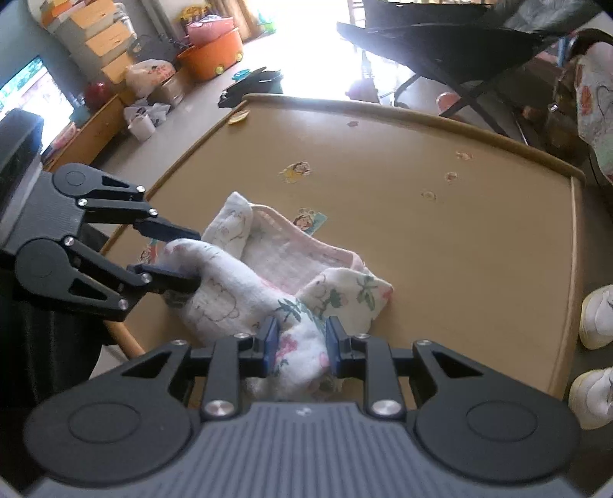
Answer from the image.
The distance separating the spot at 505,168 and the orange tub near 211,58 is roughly 2283mm.
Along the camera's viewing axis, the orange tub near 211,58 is 1731mm out.
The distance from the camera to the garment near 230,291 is 176mm.
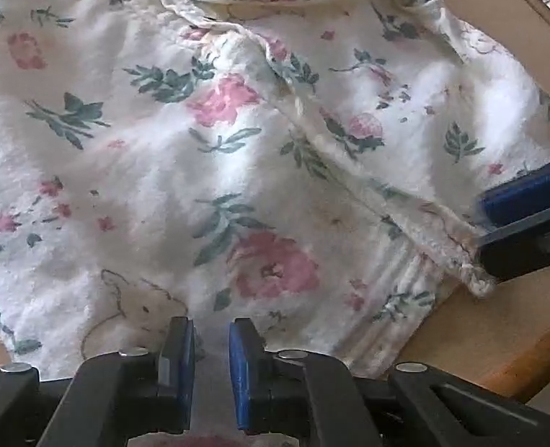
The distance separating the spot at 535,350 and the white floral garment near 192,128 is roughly 162mm.
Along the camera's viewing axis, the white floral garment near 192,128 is 197mm out.
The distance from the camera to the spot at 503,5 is 317mm.
